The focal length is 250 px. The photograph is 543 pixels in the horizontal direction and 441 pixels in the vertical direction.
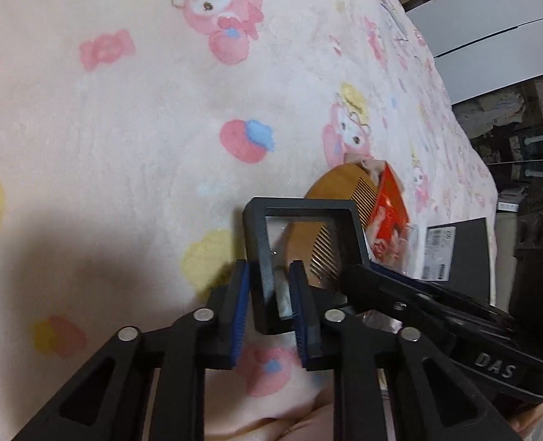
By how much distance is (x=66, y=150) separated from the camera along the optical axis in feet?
0.231

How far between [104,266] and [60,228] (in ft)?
0.077

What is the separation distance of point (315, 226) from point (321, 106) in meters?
0.096

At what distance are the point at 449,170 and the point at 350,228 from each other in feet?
1.848

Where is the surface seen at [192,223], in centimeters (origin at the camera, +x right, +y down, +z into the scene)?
(-3.5, 0.2, 10.8)

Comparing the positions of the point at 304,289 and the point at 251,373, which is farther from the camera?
the point at 251,373

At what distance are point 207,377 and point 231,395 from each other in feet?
0.065

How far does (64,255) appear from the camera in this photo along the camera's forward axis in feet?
0.228

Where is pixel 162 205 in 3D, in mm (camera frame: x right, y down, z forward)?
(-46, -6, 99)

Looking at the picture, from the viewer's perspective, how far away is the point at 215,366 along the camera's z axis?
67mm

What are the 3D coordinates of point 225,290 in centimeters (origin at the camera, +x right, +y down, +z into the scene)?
(-1.8, 2.8, 9.5)

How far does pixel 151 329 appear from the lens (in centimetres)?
9.0

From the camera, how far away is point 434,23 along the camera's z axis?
1022mm

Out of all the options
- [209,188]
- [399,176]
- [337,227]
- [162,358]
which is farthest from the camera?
[399,176]

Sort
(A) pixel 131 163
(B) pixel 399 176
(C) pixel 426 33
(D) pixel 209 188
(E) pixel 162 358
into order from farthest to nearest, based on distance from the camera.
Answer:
(C) pixel 426 33
(B) pixel 399 176
(D) pixel 209 188
(A) pixel 131 163
(E) pixel 162 358

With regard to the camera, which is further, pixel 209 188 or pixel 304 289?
pixel 209 188

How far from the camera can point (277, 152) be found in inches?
5.63

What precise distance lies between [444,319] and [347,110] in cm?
18.3

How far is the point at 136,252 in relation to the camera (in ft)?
0.295

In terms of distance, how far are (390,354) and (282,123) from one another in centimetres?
13.6

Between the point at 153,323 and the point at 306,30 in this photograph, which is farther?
the point at 306,30

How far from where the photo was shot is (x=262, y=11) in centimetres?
14.0

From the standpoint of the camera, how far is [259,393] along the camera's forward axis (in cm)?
11.6
